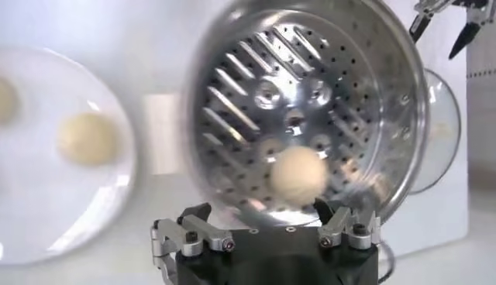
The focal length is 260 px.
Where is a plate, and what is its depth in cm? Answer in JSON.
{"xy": [39, 194], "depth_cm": 39.6}
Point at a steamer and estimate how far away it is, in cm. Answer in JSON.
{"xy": [256, 81], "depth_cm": 32.4}
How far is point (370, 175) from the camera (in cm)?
36.9
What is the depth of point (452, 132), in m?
0.60
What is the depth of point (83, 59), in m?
0.40
